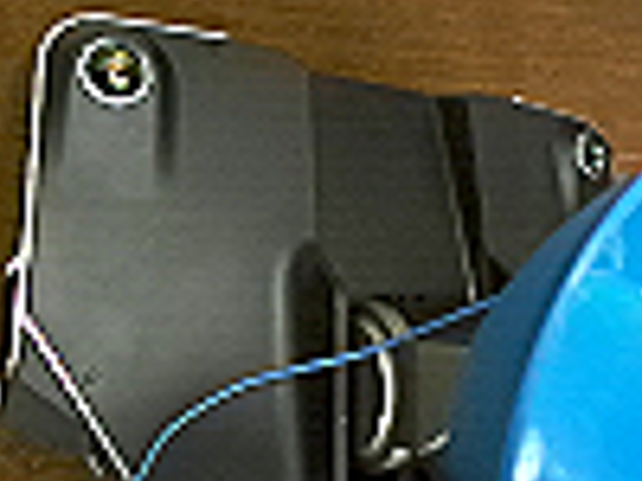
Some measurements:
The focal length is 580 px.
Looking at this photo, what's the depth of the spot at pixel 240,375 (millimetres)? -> 445
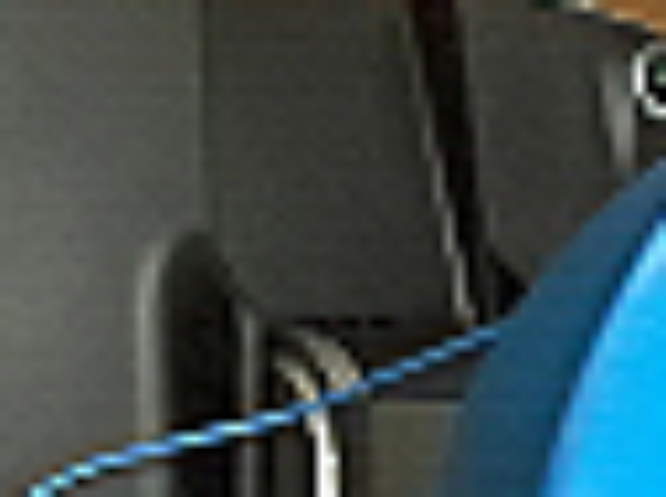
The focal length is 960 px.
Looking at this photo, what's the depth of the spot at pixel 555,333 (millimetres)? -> 134
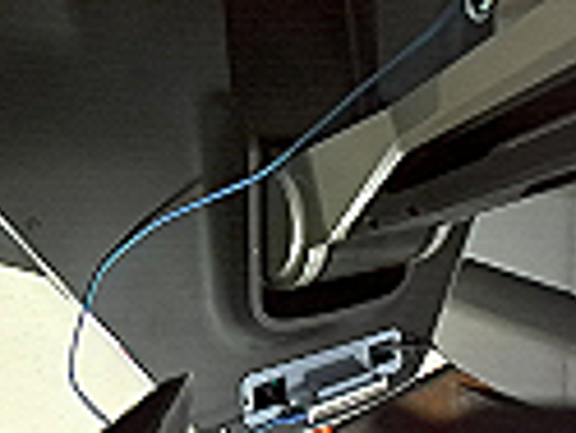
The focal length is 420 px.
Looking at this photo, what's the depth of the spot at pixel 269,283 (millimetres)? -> 370
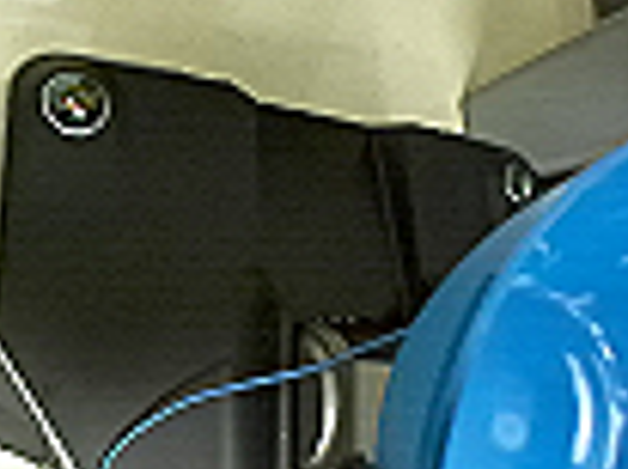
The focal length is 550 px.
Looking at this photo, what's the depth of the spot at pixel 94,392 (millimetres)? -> 405
